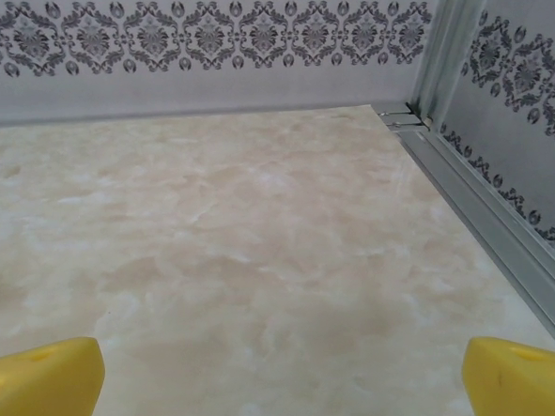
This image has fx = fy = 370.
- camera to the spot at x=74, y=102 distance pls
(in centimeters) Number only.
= 42.4
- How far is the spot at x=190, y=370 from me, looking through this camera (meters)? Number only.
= 0.191
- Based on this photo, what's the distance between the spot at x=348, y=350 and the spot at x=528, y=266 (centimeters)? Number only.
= 17.4
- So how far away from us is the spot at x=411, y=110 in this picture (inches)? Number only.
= 19.2
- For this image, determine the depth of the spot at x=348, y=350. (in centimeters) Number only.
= 20.5
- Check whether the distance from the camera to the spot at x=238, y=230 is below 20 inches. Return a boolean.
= true
